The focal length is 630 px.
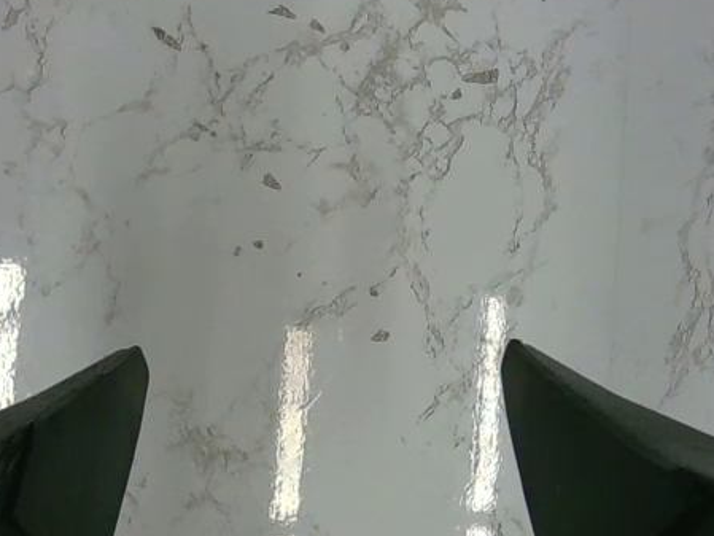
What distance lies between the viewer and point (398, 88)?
1.179ft

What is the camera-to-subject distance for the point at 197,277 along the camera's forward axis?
1.028 feet

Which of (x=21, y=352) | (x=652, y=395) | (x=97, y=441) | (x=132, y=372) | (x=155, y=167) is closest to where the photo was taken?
(x=97, y=441)

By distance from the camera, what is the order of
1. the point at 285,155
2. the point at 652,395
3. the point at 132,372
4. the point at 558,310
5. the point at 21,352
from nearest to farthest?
the point at 132,372 < the point at 21,352 < the point at 285,155 < the point at 558,310 < the point at 652,395

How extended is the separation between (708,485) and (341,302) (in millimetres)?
276

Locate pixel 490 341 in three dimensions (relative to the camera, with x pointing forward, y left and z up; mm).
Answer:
(380, -80, -44)

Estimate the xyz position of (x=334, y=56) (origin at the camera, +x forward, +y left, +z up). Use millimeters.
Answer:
(345, 13, 116)

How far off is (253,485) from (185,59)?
0.223 meters

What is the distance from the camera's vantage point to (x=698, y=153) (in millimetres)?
450

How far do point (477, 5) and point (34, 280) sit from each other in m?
0.294

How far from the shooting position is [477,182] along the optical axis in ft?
1.243

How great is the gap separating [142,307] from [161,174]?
0.220 ft

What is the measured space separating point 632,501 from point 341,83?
295 mm

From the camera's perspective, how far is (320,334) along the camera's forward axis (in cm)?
33.8

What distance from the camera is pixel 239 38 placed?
0.324 meters

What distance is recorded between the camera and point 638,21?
0.430 metres

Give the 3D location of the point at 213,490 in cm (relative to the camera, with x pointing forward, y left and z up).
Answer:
(31.4, 7.4, -11.5)

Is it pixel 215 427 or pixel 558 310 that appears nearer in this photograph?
pixel 215 427

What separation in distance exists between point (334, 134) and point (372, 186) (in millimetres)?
36

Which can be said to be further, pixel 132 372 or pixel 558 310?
pixel 558 310

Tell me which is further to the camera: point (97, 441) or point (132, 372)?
point (132, 372)

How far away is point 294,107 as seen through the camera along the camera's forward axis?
33.5 cm

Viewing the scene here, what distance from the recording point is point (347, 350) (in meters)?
0.344
